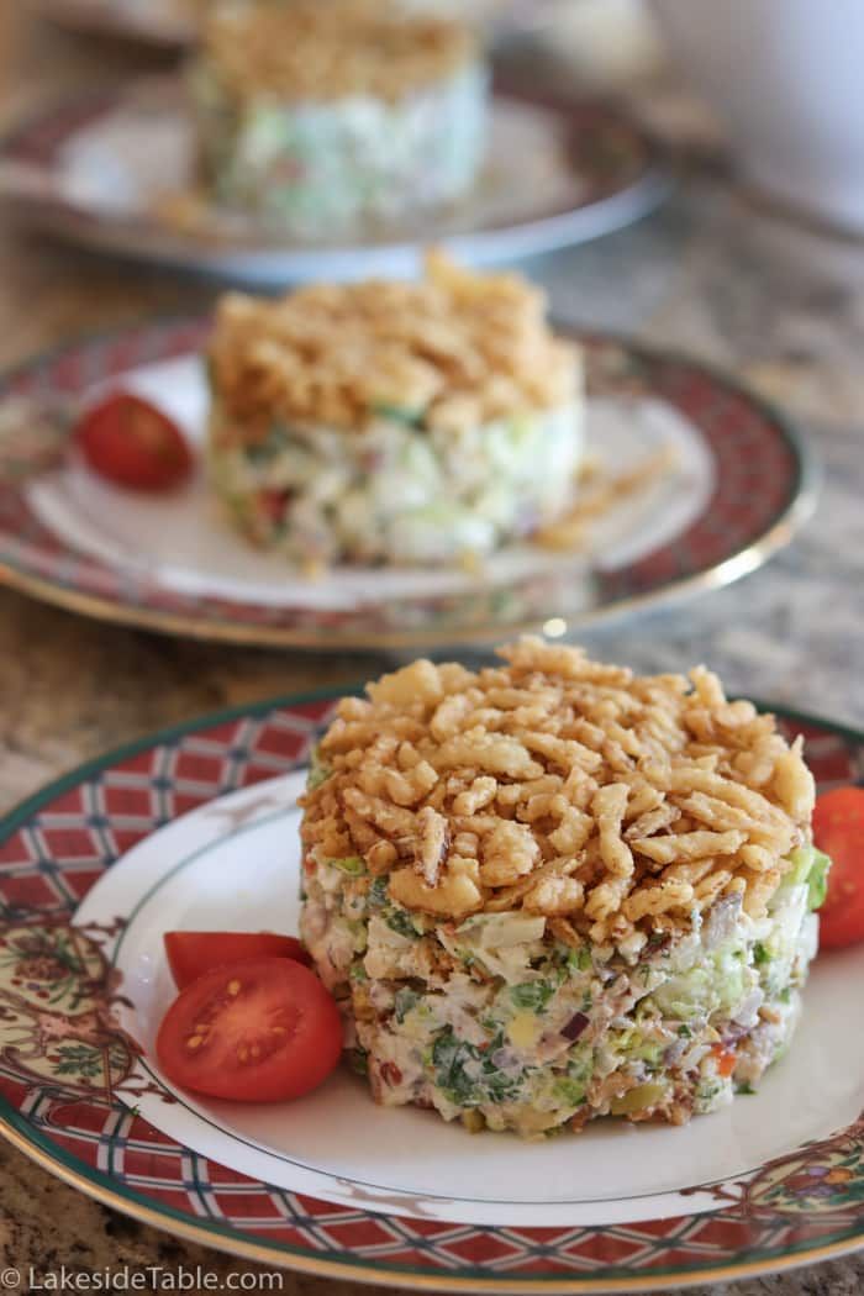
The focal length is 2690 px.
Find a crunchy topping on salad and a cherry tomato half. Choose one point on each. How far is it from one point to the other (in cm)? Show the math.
Crunchy topping on salad: at (562, 791), depth ≈ 45.2 cm
Cherry tomato half: at (252, 1032), depth ≈ 45.2 cm
Offset in the image plane ≈ 6.6 cm
Depth offset = 45.2 − 45.2 = 0.0 cm
Total distance = √(offset in the image plane² + depth offset²) = √(6.6² + 0.0²) = 6.6 cm
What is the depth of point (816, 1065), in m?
0.468
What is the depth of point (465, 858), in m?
0.440
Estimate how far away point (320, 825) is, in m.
0.462
